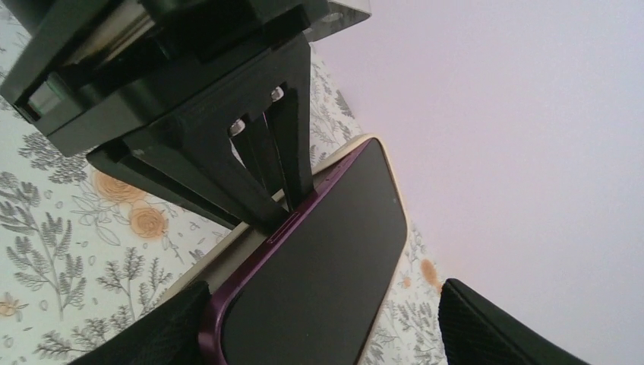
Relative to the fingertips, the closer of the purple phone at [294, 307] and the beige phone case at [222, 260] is the purple phone.
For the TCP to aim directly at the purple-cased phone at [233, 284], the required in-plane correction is 2.6 cm to the left and 1.1 cm up.
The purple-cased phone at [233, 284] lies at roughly 8.6 cm from the camera.
